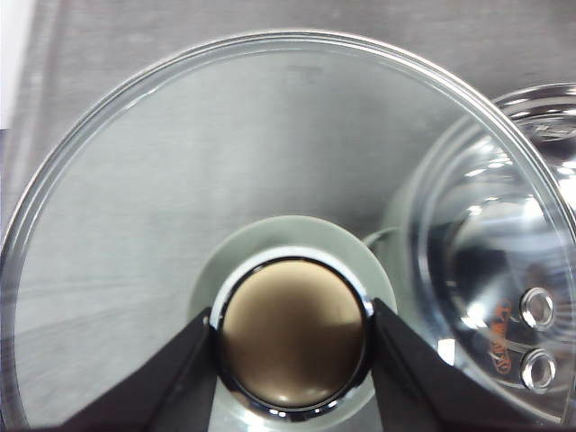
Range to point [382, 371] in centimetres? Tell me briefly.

10.8 cm or so.

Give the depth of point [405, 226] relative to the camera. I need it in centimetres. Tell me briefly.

That's 29.7 cm.

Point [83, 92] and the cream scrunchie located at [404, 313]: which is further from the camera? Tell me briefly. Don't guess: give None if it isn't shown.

None

